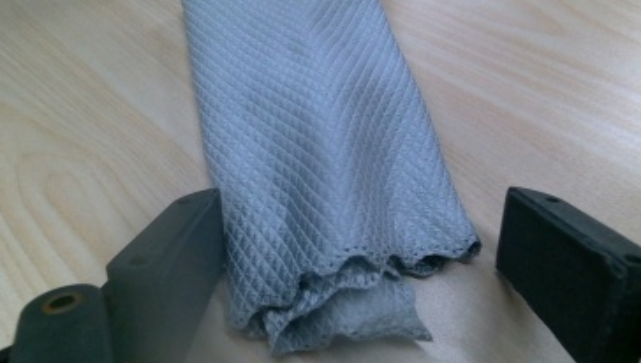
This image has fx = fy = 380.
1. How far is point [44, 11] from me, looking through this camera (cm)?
Approx. 16.5 cm
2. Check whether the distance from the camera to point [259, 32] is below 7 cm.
No
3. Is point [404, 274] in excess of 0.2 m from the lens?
No
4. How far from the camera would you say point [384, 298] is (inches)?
Approx. 3.4 in
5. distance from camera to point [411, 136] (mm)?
Approx. 113 mm
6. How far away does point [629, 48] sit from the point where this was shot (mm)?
Approx. 142 mm
